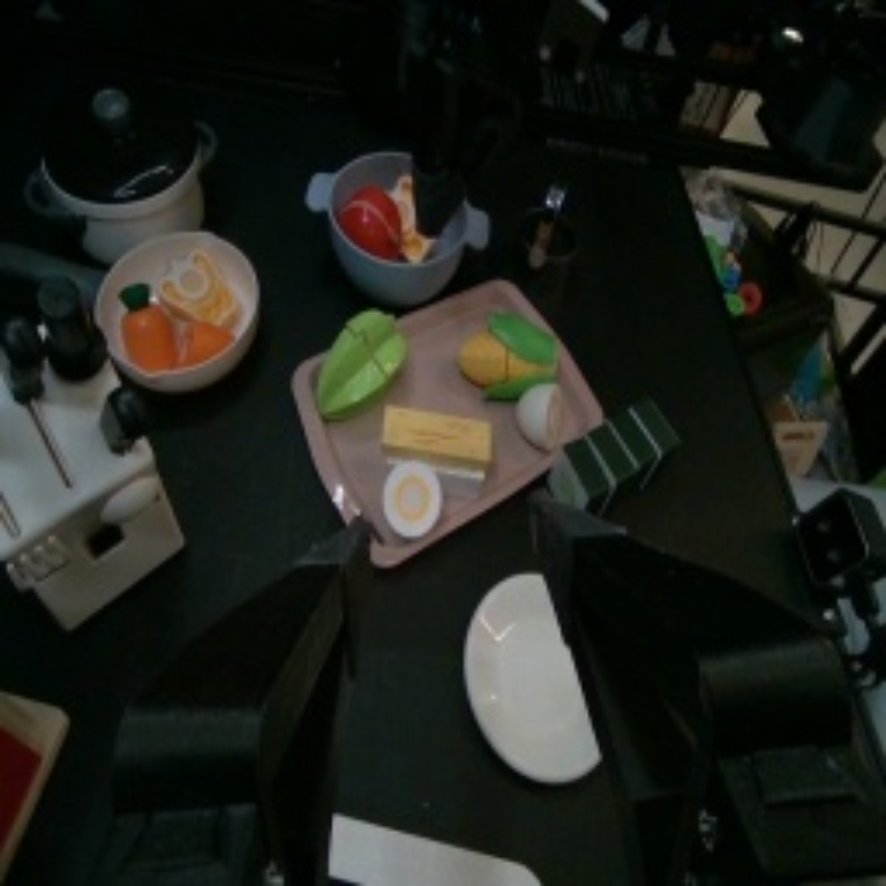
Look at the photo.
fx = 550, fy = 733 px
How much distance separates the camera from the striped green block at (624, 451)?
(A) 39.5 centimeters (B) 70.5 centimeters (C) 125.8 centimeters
A

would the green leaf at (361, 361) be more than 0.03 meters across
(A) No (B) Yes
B

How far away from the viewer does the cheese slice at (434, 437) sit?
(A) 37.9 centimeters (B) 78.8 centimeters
A

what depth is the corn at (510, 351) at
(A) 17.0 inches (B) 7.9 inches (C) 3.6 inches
A

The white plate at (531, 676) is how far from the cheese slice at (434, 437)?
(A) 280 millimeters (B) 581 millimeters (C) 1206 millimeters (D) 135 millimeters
D

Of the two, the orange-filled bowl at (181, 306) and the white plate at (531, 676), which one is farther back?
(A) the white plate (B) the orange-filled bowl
B

